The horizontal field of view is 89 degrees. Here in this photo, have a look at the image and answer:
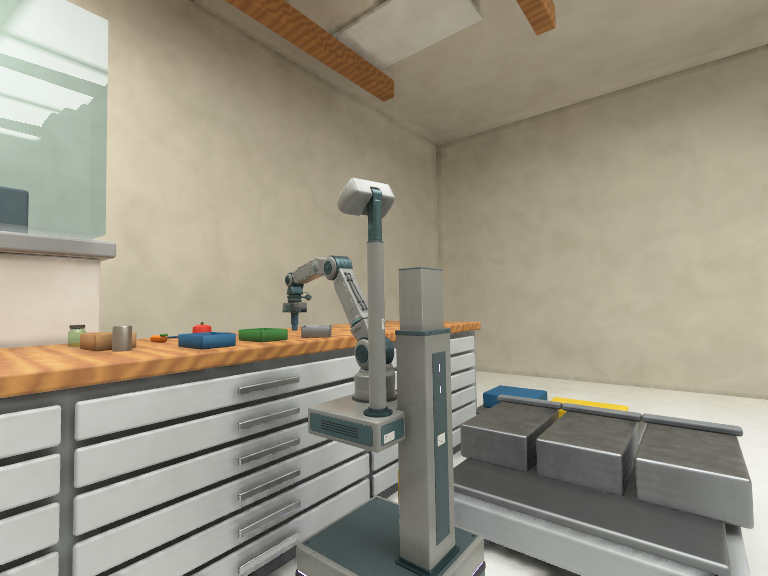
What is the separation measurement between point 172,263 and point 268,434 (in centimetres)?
218.9

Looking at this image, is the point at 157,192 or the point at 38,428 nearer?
the point at 38,428

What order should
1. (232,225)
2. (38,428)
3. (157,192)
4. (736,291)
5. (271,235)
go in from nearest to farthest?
(38,428)
(157,192)
(232,225)
(271,235)
(736,291)

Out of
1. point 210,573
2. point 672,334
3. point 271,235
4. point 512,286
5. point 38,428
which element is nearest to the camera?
point 38,428

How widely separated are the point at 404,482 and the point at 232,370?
740 millimetres

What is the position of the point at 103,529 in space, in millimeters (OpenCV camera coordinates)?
(-810, 698, 1124)

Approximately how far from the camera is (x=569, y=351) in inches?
204.44

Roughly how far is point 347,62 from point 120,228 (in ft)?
8.227

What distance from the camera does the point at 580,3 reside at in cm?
346.8

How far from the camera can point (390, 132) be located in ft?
18.248

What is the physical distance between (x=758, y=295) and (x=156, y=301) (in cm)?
579.0

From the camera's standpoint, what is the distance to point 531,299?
5517mm

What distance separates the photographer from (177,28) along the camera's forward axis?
10.693 feet

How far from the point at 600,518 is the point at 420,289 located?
1.167 meters

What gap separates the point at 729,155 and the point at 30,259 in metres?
6.021

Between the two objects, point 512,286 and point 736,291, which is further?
point 512,286

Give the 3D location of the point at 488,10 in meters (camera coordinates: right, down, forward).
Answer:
(0.948, -2.519, 3.532)

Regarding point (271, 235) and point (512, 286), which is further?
point (512, 286)

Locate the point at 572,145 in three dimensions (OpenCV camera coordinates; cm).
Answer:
(253.2, -191.4, 522.6)

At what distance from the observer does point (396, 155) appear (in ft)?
18.553

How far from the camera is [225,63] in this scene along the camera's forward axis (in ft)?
11.778

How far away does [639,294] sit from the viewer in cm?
471.9

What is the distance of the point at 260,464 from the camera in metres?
1.494
